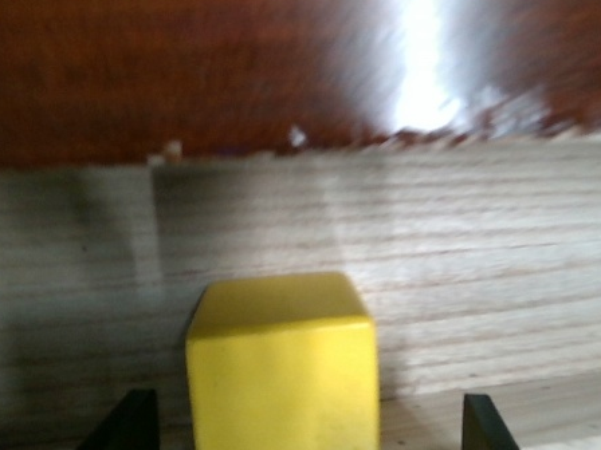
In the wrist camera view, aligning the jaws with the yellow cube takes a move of 0.7 cm to the left and 2.9 cm up.
